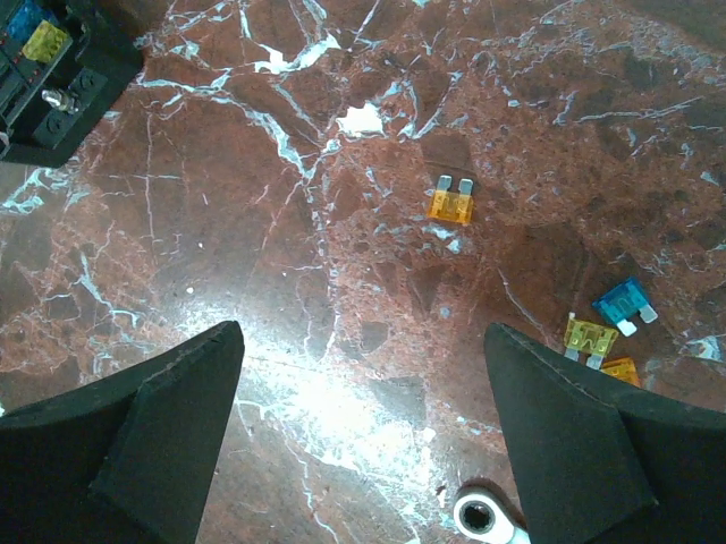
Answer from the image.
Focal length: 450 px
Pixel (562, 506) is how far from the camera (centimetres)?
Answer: ~7.5 cm
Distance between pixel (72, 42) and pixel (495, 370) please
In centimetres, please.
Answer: ~22.9 cm
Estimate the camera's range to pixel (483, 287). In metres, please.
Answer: ~0.193 m
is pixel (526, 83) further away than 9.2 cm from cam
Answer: yes
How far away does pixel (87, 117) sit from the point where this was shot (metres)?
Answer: ~0.224 m
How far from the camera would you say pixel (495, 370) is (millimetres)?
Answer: ~117 mm
